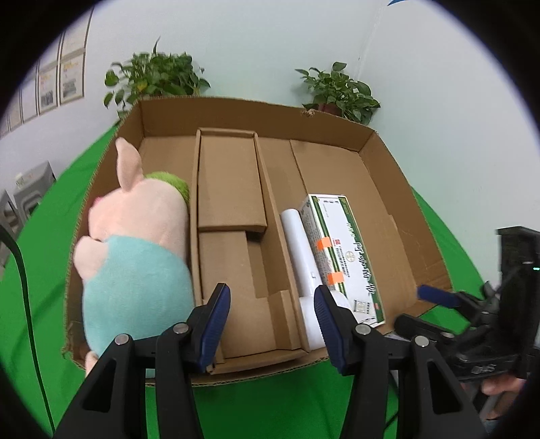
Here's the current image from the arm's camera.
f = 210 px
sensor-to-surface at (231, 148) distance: 235 millimetres
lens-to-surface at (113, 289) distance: 95 millimetres
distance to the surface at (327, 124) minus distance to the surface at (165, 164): 79 millimetres
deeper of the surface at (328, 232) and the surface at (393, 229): the surface at (393, 229)
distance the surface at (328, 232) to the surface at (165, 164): 246 millimetres
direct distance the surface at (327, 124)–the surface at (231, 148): 213 millimetres
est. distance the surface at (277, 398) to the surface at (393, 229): 323 millimetres
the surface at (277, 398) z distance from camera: 161 millimetres
